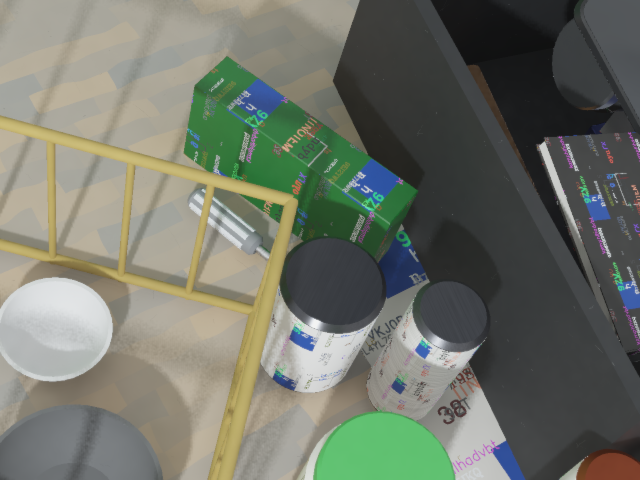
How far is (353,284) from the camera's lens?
0.719m

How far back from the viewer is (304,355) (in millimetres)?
736

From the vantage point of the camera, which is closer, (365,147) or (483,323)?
(483,323)

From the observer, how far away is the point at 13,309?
759 millimetres

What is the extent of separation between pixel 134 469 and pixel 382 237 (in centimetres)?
24.1

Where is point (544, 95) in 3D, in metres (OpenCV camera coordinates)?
(0.207, -0.133, 0.988)

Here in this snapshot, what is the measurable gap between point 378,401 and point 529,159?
11.29 inches

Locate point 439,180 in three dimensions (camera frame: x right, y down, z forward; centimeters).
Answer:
(9.0, -4.5, 80.8)

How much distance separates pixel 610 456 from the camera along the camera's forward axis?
2.182 feet

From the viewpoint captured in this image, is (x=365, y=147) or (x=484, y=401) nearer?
(x=484, y=401)

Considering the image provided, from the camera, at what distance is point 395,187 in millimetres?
790

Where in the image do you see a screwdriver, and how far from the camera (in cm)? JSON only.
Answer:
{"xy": [229, 224], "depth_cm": 83.1}

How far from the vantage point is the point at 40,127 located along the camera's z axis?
667mm

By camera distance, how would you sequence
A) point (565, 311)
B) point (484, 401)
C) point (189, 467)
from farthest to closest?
point (484, 401), point (189, 467), point (565, 311)

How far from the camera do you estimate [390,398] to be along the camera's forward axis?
2.513 feet

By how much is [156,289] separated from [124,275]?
26 millimetres

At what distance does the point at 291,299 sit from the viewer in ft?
2.312

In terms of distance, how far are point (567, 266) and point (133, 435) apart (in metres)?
0.304
